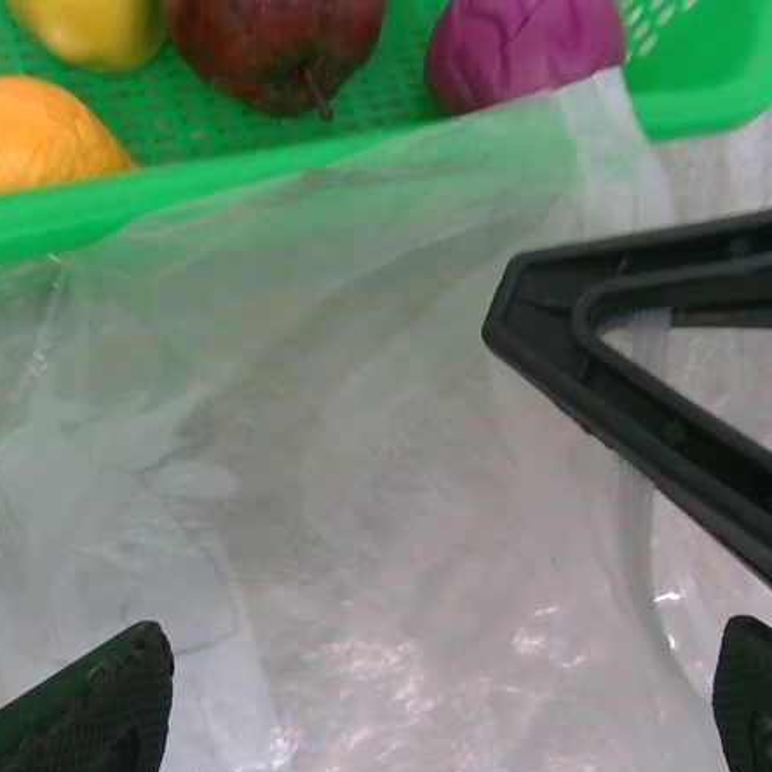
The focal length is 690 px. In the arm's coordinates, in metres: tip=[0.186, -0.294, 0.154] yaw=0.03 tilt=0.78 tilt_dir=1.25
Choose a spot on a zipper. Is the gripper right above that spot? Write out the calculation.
Zipper: at (633, 525)
Spot straight below the gripper: (305, 619)
Gap right in the picture ≈ 0.130 m
Gap up in the picture ≈ 0.034 m
Picture right, in the arm's axes = (cos(yaw), sin(yaw)) = (cos(0.03), sin(0.03)) = (1.000, 0.030)
Picture up, in the arm's axes = (-sin(yaw), cos(yaw)) = (-0.030, 1.000)
Move = gap right × picture right + gap up × picture up = 0.130 × (1.000, 0.030) + 0.034 × (-0.030, 1.000) = (0.129, 0.038) m
New position = tip + move = (0.186, -0.294) + (0.129, 0.038) = (0.315, -0.256) m
Length of the move = √(0.129² + 0.038²) = 0.134 m
Lined up (within 0.02 m)? 0.134 ≥ 0.02, so no
